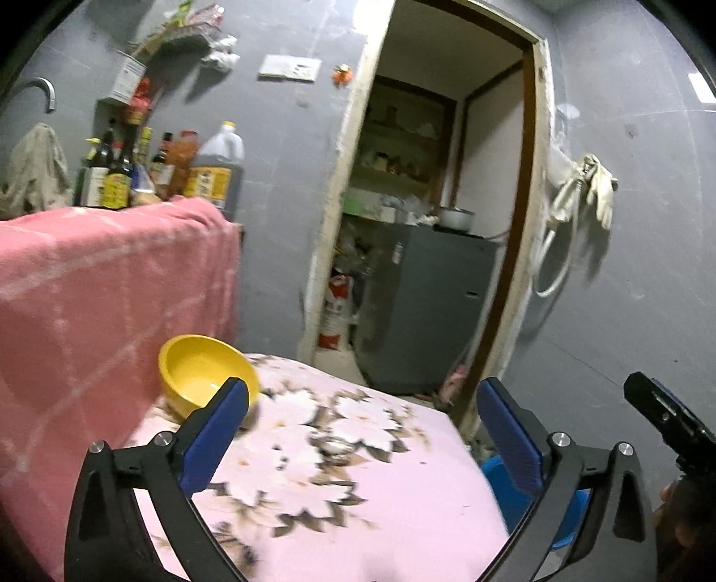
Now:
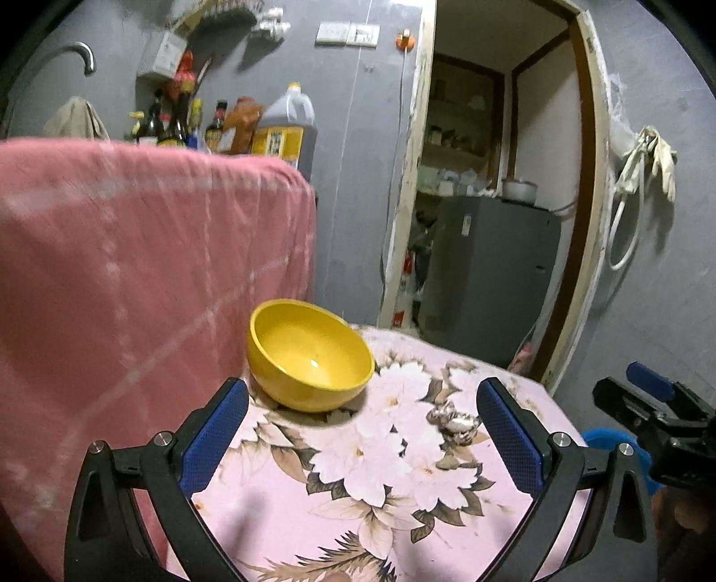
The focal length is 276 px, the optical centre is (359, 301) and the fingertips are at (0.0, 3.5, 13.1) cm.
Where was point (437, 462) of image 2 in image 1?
[310, 477]
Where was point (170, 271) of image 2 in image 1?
[98, 319]
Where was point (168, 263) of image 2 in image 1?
[96, 313]
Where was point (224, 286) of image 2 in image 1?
[142, 325]
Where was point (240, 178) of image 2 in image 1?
[154, 238]
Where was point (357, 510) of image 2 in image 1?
[232, 506]
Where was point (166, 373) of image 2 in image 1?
[98, 393]
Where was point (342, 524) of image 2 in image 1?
[220, 514]
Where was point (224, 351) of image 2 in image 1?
[144, 376]
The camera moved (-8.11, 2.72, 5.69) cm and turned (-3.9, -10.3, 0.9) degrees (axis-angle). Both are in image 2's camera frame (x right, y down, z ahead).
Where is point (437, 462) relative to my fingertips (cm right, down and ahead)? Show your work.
In image 1: (310, 477)
Lens distortion: too large to triangulate
Estimated depth ≈ 23.6 cm
Right of the camera ≈ 7.9 cm
Down from the camera ≈ 16.2 cm
From the fingertips = (right, down, depth) − fingertips = (7.9, 16.2, 23.6) − (0.0, 3.5, 13.1) = (7.9, 12.7, 10.5) cm
Is that point where the fingertips would close? no
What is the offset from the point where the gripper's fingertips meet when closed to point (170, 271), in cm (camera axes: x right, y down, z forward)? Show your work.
In image 1: (98, 319)
Lens distortion: too large to triangulate
Estimated depth ≈ 14.8 cm
Right of the camera ≈ -12.3 cm
Down from the camera ≈ -2.0 cm
From the fingertips = (right, down, depth) − fingertips = (-12.3, -2.0, 14.8) − (0.0, 3.5, 13.1) = (-12.3, -5.5, 1.7) cm
Is that point where the fingertips would close? no
